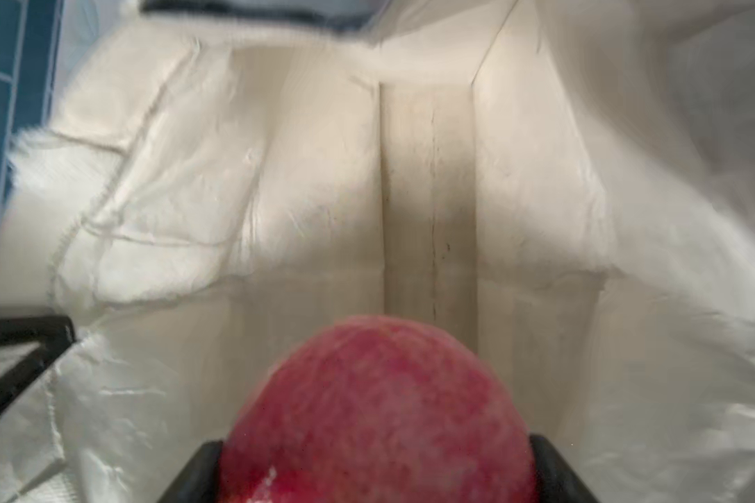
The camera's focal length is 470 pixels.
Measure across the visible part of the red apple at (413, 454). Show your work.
Real size ≈ 5.1 cm
Edge pixels: (222, 454), (531, 454)
Size in the image = 531 - 222 = 309 px
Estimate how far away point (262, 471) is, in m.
0.07
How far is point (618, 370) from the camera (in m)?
0.21
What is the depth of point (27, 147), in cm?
18.0
